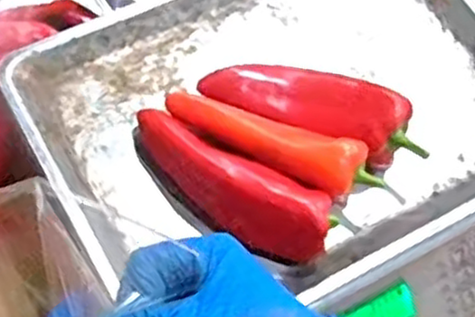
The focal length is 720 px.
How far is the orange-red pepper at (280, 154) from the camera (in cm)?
45.8
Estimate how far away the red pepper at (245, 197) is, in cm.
44.9
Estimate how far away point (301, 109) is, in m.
0.453
